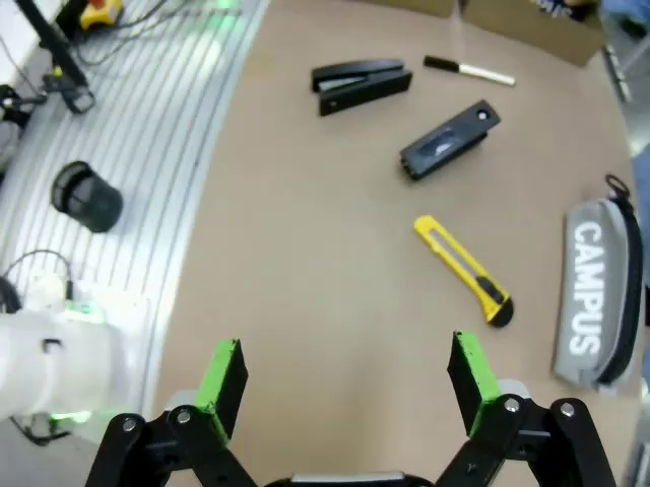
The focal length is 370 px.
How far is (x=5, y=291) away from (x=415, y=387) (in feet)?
2.127

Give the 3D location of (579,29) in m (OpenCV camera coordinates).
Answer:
(0.392, -0.343, 0.400)

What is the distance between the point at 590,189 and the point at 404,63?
11.91 inches

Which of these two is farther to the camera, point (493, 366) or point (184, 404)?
point (493, 366)

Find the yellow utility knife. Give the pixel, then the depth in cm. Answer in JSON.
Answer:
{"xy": [462, 268], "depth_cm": 37.1}

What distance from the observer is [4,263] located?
1.598 feet

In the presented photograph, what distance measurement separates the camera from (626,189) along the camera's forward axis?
34.6 centimetres

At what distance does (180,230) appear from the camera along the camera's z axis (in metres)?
0.517

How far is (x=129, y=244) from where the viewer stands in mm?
508

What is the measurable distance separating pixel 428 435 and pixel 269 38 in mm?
524

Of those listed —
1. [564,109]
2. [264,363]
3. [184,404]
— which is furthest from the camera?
[564,109]

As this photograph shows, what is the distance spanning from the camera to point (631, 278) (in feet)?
0.938

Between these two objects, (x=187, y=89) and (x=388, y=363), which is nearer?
(x=388, y=363)

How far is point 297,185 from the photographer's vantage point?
39.3 centimetres

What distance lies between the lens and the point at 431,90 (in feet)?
1.425

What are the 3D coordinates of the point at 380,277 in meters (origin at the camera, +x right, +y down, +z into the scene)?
(0.055, 0.026, 0.371)

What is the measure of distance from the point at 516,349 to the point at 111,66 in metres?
0.832

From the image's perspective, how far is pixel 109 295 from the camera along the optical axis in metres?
0.483
